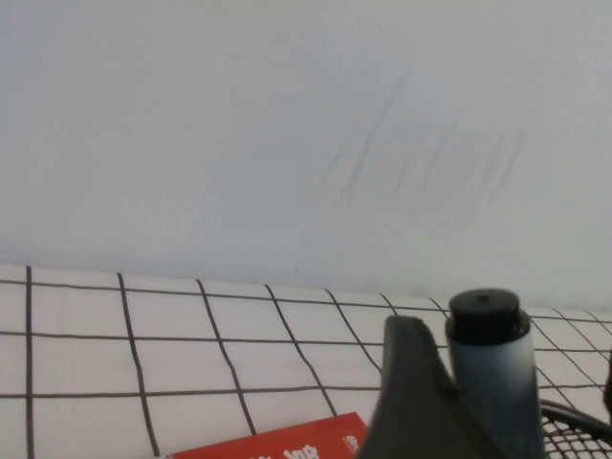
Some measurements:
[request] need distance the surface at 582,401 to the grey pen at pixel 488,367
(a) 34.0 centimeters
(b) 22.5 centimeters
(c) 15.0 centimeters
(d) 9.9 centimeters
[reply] a
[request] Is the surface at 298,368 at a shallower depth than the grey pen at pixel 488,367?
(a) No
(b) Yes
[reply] a
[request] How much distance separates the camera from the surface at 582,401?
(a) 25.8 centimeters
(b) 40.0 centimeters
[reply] b
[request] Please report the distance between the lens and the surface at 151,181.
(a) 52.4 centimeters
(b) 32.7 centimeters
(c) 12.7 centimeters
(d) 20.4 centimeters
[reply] b
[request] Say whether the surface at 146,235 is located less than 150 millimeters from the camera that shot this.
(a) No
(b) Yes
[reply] a
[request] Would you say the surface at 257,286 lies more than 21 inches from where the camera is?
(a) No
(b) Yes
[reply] a
